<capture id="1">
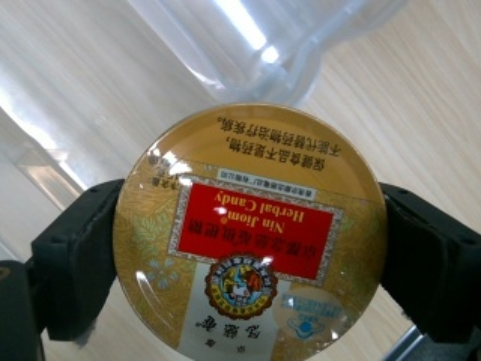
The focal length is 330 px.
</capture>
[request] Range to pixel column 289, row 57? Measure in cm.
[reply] 27.1
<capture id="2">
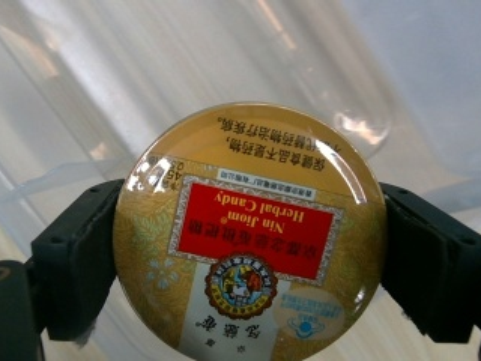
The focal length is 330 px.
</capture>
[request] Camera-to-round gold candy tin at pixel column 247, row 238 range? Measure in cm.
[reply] 7.1
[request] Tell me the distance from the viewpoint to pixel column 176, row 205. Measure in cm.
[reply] 6.8
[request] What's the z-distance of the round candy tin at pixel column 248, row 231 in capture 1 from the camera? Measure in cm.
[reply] 7.1
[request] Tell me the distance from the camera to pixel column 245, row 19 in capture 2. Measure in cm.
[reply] 19.9
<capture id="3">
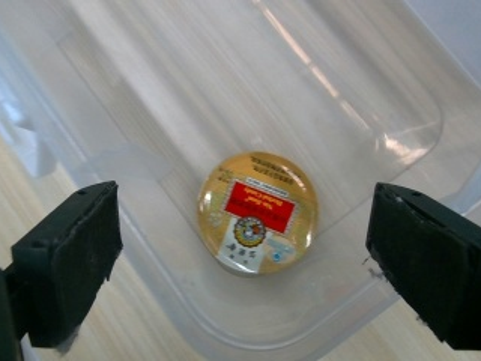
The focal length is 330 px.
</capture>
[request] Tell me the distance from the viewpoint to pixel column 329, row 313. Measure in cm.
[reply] 21.2
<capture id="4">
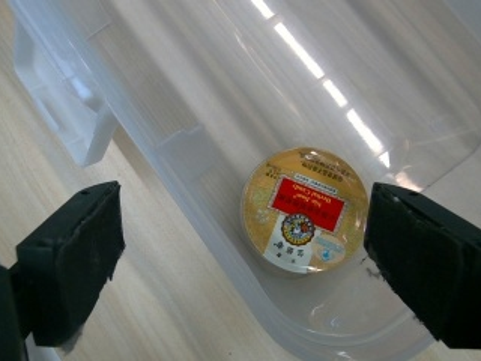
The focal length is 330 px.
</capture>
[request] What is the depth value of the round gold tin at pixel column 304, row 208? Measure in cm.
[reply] 18.4
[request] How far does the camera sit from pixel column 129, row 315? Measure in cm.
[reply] 20.0
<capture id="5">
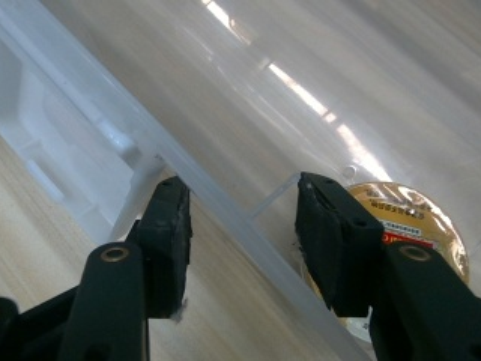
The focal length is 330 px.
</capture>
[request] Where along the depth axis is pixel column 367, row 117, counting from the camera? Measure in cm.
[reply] 18.8
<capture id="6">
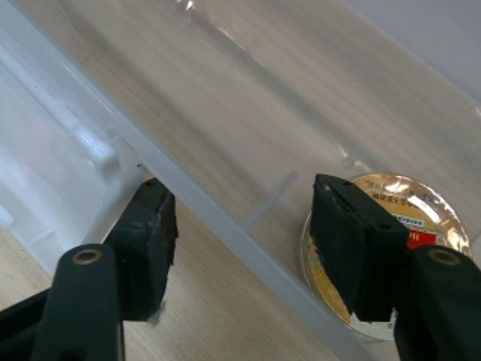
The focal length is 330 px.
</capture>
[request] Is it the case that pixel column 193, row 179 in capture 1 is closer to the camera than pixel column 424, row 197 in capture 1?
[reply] Yes.
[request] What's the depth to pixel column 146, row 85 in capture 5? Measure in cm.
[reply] 18.2
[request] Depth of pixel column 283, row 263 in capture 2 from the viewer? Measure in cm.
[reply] 7.3
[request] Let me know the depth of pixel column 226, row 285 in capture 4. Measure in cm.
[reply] 20.4
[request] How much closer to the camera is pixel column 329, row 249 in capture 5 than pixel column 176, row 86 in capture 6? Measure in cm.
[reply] 9.2
